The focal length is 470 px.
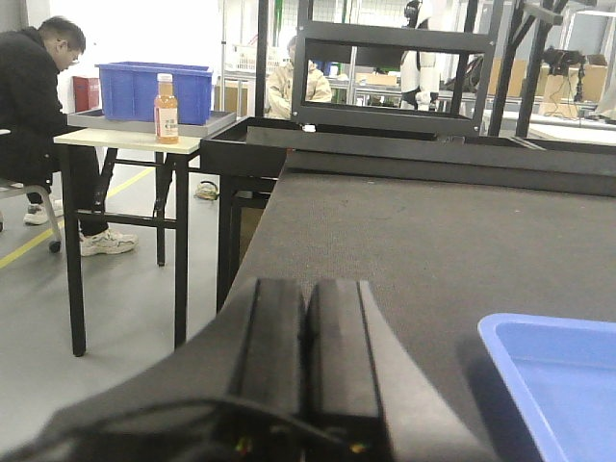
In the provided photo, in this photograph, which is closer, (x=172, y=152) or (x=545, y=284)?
(x=545, y=284)

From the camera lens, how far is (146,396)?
68 millimetres

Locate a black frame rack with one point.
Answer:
(394, 72)

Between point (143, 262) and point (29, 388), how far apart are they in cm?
103.0

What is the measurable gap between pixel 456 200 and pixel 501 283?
0.334 metres

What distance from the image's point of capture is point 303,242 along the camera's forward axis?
2.093 feet

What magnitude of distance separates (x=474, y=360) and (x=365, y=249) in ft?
0.780

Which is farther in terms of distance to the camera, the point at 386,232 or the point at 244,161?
the point at 244,161

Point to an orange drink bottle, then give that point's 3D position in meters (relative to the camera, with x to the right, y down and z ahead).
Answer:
(166,108), at (-0.353, -0.278, 1.301)

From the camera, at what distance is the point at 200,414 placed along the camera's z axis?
0.212 ft

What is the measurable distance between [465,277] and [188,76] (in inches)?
43.58

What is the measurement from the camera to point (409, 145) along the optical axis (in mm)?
999

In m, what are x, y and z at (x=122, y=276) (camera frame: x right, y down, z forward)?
(-0.887, 0.342, 2.454)

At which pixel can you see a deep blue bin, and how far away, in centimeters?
(154, 92), 142.1 centimeters

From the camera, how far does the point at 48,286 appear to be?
2346mm

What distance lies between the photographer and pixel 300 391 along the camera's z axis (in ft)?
0.251

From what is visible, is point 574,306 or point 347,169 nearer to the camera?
point 574,306

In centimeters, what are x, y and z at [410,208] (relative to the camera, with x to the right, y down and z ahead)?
(19.5, -0.3, 80.9)

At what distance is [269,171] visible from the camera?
1221 millimetres

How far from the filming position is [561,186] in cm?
97.6
